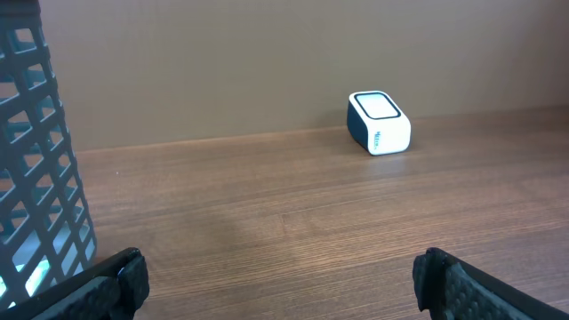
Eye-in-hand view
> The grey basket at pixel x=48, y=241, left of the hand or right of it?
Left, I think.
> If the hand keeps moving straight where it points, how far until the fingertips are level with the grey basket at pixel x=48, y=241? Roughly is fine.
Roughly 9 centimetres ahead of the tips.
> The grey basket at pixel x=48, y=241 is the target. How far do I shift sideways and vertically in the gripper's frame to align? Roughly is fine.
Move the gripper 17 centimetres to the left and 7 centimetres down.
